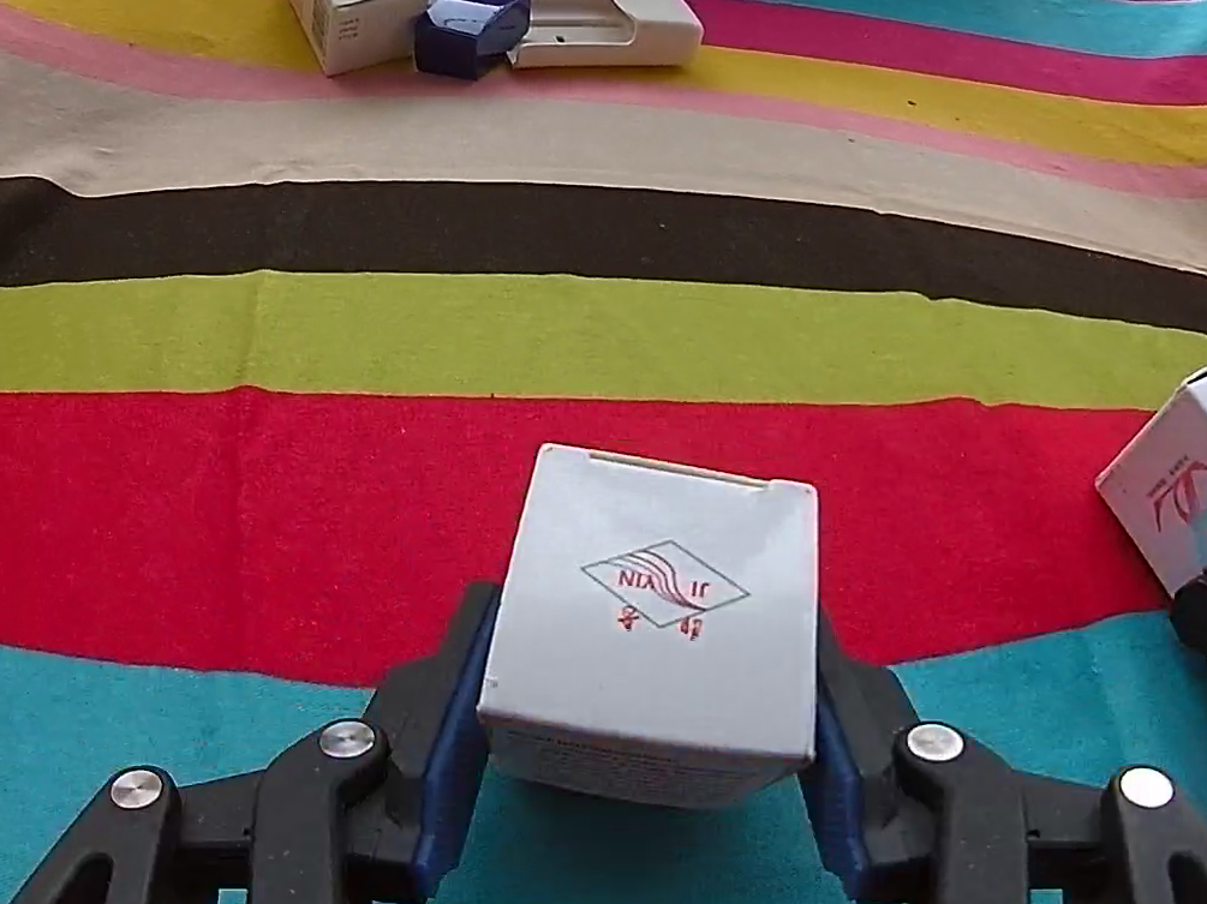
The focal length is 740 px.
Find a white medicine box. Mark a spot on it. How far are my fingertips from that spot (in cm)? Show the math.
Where the fingertips would meet: at (632, 595), depth ≈ 13.1 cm
White medicine box: at (651, 651), depth ≈ 8.6 cm
Forward = object depth − fingertip depth = 8.6 − 13.1 = -4.5 cm
Right of the fingertips ≈ 0.2 cm
Down from the fingertips ≈ -0.5 cm
Distance = √(forward² + right² + down²) = √((-4.5)² + 0.2² + (-0.5)²) = 4.5 cm
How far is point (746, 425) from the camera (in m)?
0.170
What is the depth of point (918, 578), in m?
0.149
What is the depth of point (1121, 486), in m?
0.161
